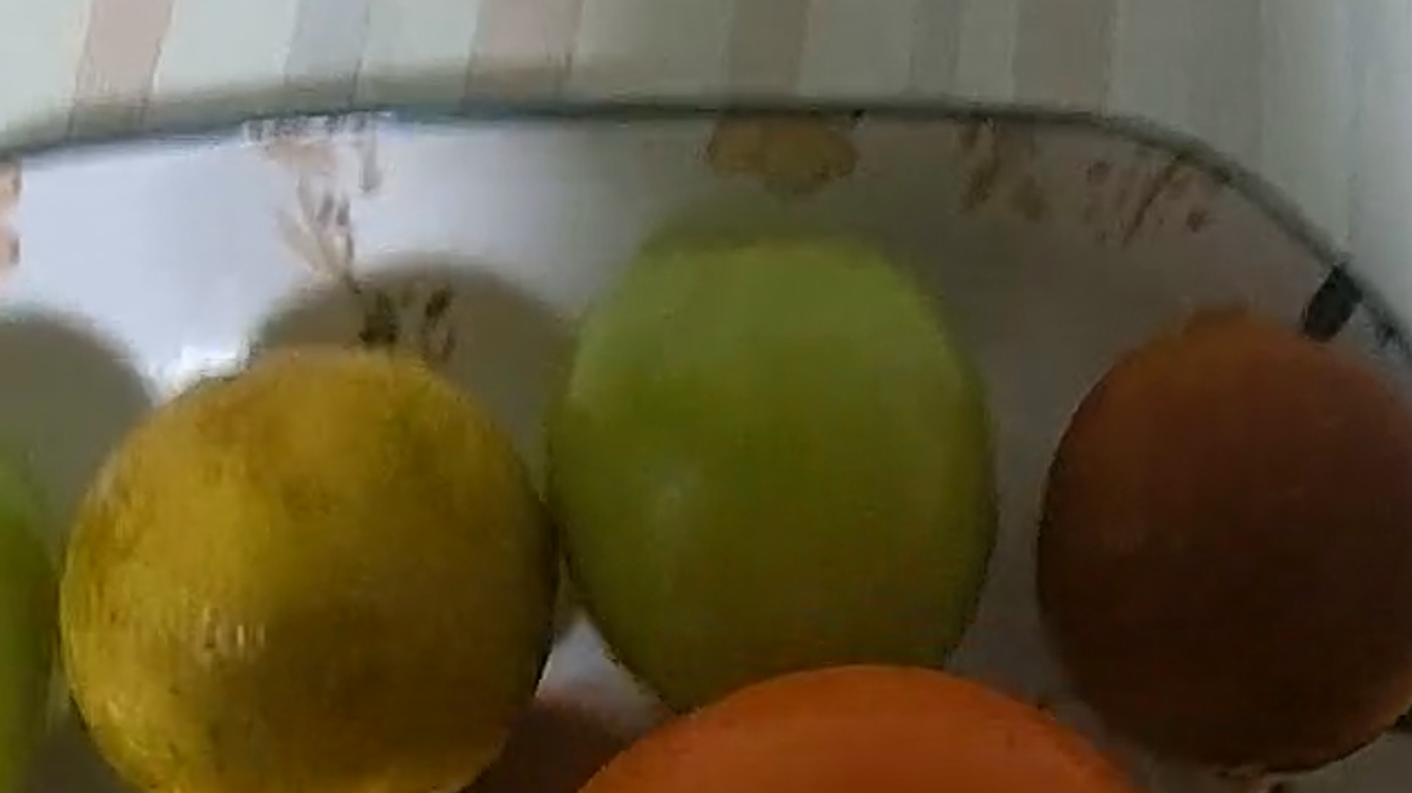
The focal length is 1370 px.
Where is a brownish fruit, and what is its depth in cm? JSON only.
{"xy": [1243, 513], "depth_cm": 14.5}
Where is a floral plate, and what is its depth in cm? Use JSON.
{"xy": [43, 290], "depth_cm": 16.2}
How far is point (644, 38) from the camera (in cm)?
19.1
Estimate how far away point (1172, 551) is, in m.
0.148
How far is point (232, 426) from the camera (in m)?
0.129
